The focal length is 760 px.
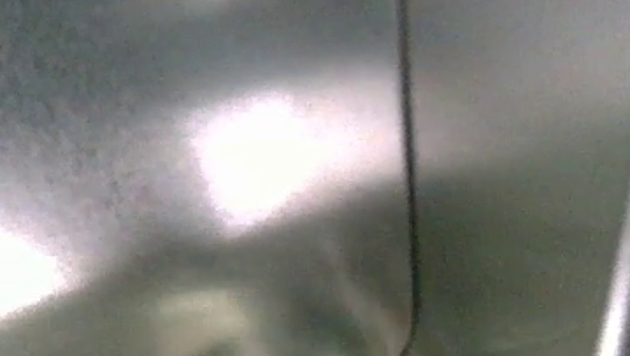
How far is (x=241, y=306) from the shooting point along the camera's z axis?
0.108 metres

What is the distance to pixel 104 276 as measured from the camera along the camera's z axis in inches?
3.80

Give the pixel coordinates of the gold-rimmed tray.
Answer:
(495, 113)

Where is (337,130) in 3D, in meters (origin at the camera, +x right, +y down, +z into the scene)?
(0.003, -0.006, 0.098)

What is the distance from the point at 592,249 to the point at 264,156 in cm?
4.7

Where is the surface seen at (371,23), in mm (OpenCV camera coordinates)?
(6, -18, 92)

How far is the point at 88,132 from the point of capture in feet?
0.278

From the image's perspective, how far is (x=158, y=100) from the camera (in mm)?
86

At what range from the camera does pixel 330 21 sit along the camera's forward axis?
0.090 meters

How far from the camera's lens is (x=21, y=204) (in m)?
0.087

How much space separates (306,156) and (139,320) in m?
0.033

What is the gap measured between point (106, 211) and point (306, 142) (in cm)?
2.7

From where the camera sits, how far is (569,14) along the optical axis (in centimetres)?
9.3

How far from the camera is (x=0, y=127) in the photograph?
0.264 feet

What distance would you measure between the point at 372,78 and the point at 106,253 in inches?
1.58
